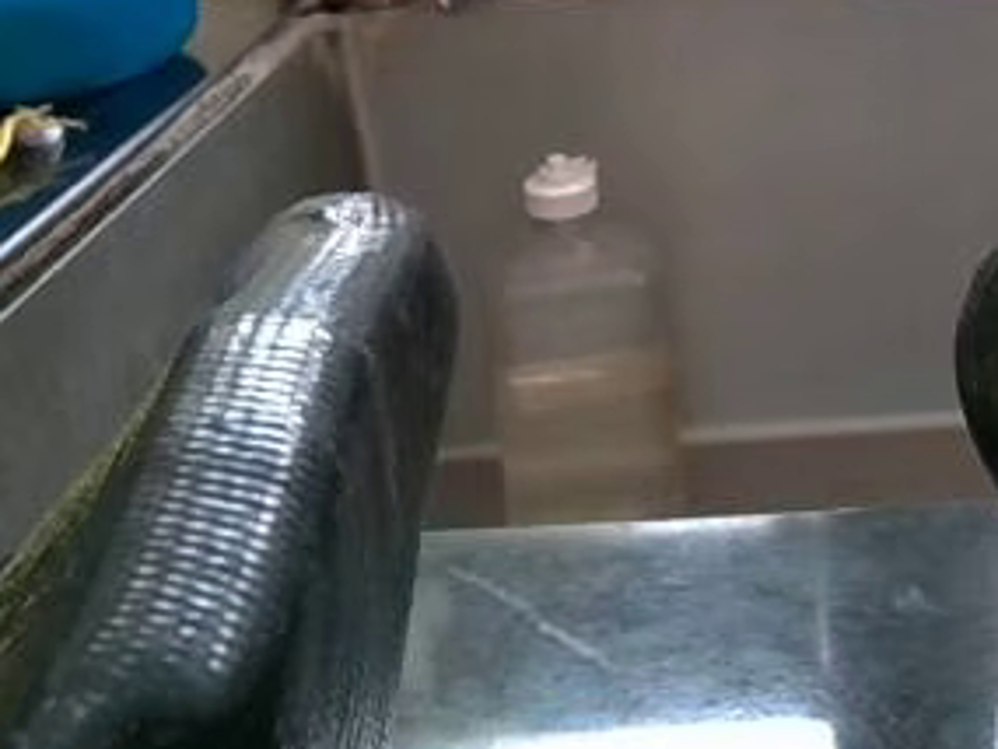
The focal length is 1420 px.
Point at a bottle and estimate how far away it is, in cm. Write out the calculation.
Pixel: (590, 393)
Endpoints: (498, 345), (662, 332)
Apparent span = sqrt((662 - 498)^2 + (345 - 332)^2) = 165 px
Actual span ≈ 6.6 cm
Depth = focal length * actual span / apparent span = 1420 * 6.6 / 165 = 56.8 cm
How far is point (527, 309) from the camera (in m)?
0.552
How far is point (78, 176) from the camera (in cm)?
37.6
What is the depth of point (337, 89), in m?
0.579
